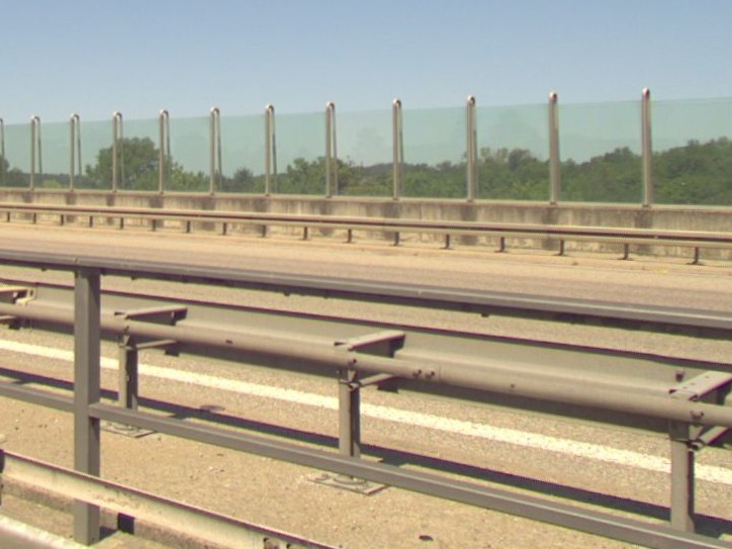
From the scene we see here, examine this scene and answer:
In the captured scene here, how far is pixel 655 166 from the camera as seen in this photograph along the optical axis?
23218mm

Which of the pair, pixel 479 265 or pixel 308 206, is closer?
pixel 479 265

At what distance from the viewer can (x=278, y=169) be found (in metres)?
28.3

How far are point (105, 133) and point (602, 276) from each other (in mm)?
17481

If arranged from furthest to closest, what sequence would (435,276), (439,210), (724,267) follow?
(439,210)
(724,267)
(435,276)

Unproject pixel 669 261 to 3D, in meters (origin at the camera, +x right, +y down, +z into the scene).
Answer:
(6.12, -0.36, 22.68)

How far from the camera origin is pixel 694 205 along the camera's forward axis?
22997 millimetres

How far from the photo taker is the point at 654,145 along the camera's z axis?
911 inches

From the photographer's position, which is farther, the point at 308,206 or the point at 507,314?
the point at 308,206

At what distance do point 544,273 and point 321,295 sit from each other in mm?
7448

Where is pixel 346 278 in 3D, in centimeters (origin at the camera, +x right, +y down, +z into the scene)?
(-36, 7, 1709)

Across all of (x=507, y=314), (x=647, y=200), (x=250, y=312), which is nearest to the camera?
(x=250, y=312)

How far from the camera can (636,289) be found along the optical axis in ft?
56.1

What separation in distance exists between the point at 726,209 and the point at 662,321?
1062cm

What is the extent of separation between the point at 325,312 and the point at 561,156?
13575 millimetres

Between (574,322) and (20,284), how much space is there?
7.35 meters

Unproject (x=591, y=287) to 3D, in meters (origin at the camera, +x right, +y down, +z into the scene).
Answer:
(3.49, 0.14, 17.29)

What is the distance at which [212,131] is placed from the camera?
28952 millimetres

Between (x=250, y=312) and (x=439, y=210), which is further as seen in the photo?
(x=439, y=210)

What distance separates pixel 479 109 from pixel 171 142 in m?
10.1

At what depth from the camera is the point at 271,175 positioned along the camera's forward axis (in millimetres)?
28077

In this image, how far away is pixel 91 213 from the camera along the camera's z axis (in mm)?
30001

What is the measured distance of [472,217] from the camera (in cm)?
2512
